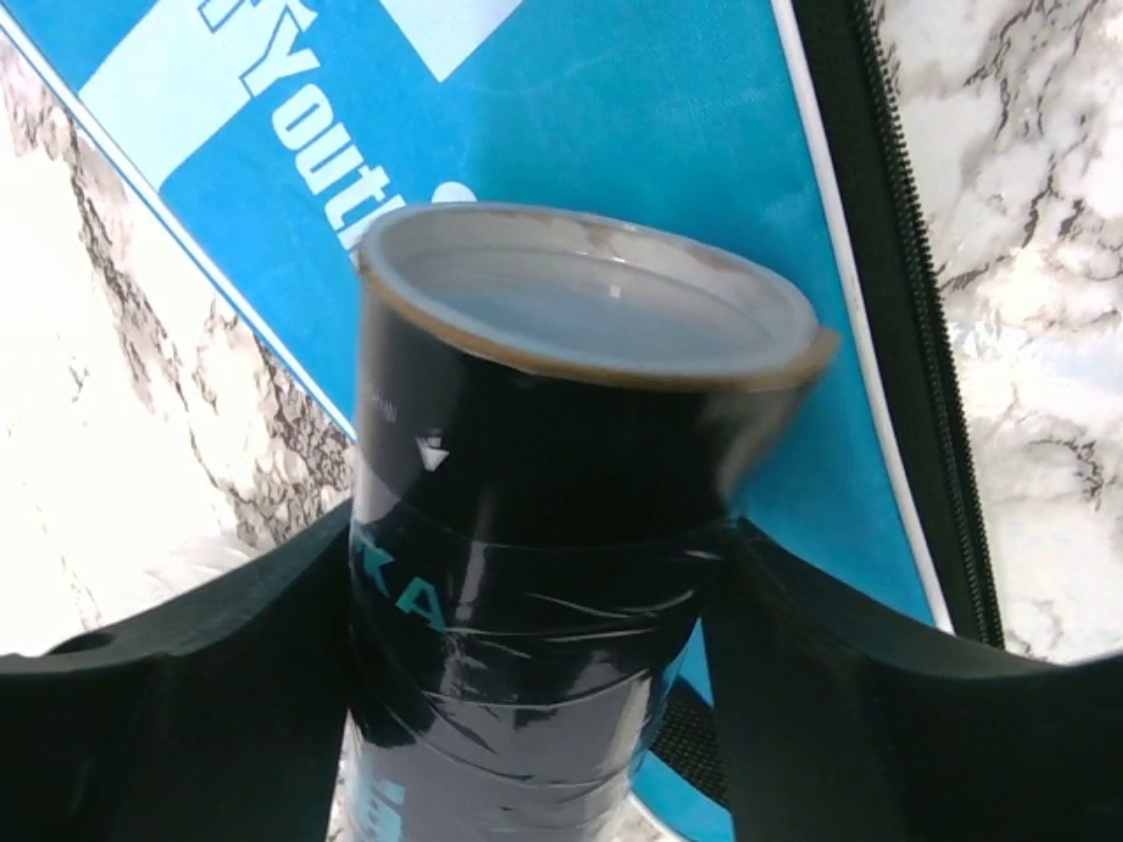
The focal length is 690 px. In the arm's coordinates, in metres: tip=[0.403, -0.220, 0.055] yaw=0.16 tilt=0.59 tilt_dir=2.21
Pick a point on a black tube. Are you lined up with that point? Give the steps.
Black tube: at (527, 579)
Going straight down, the gripper lands at: (536, 515)
Gap right in the picture ~ 0.017 m
Gap up in the picture ~ 0.018 m (measured parallel to the ground, though from here the point appears below the landing spot)
Picture right, in the arm's axes = (cos(yaw), sin(yaw)) = (cos(0.16), sin(0.16)) = (0.987, 0.159)
Picture up, in the arm's axes = (-sin(yaw), cos(yaw)) = (-0.159, 0.987)
Move = gap right * picture right + gap up * picture up = 0.017 * (0.987, 0.159) + 0.018 * (-0.159, 0.987) = (0.014, 0.020) m
New position = tip + move = (0.403, -0.220) + (0.014, 0.020) = (0.417, -0.200) m
Distance to move = sqrt(0.014**2 + 0.020**2) = 0.024 m
Lined up (within 0.02 m)? 0.024 >= 0.02, so no
